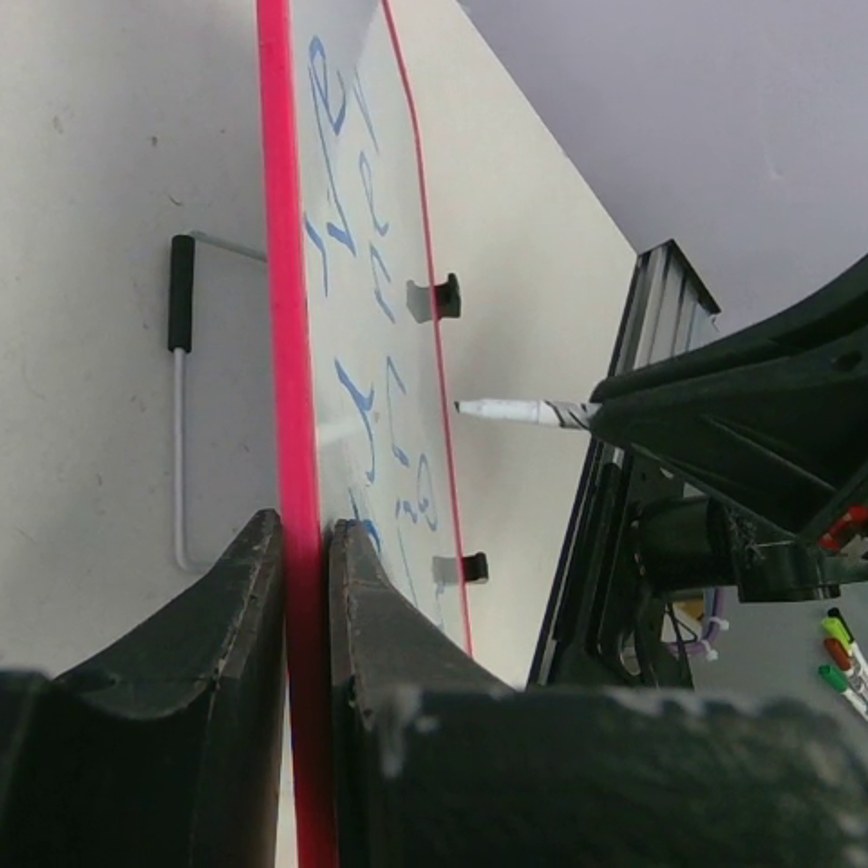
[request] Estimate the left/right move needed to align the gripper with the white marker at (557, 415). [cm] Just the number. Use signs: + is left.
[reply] -8.3
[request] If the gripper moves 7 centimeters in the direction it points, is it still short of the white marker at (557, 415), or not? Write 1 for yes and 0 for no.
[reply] 1
